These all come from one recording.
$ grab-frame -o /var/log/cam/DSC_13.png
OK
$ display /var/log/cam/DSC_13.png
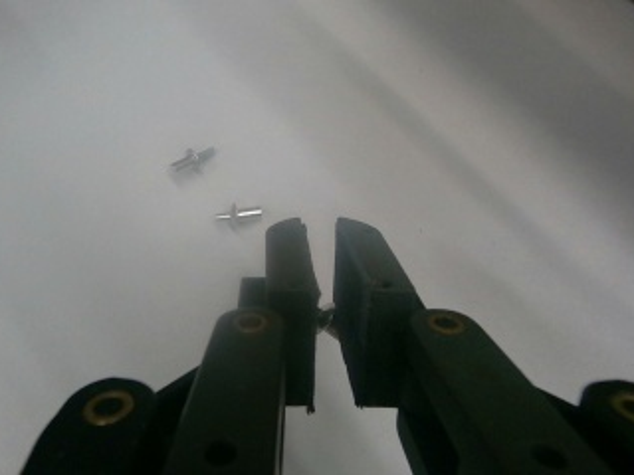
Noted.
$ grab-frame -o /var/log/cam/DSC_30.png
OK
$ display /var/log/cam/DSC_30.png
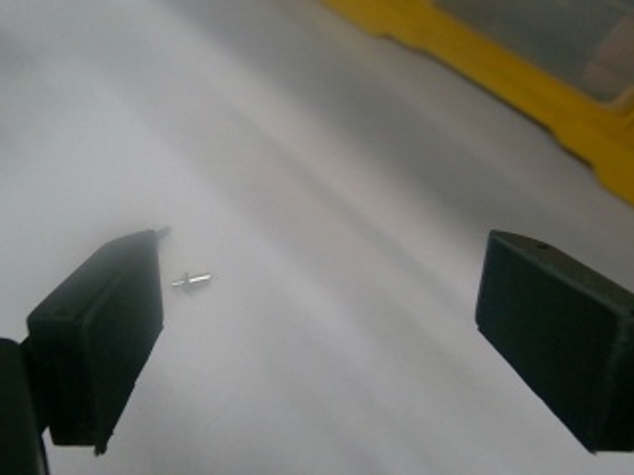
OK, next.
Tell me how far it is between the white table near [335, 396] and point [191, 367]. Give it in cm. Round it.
6 centimeters

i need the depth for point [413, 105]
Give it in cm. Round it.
23 centimeters

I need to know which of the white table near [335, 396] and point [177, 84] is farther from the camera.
point [177, 84]

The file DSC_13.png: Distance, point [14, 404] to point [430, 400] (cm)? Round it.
15 centimeters

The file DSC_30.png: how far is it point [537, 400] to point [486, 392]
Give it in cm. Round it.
2 centimeters

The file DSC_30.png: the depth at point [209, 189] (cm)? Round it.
21 centimeters

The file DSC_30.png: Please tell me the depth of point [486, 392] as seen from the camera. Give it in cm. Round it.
17 centimeters

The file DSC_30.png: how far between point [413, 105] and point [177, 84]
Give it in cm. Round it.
13 centimeters

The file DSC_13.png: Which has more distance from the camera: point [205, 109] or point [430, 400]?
point [205, 109]

